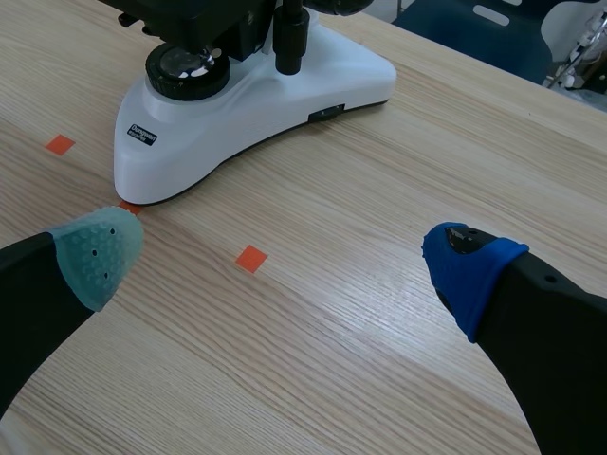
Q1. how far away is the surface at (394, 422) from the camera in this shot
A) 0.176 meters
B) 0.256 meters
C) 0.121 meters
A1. B)

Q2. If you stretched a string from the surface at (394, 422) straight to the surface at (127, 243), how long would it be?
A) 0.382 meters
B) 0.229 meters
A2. B)

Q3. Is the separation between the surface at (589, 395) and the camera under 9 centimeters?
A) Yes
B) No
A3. A)

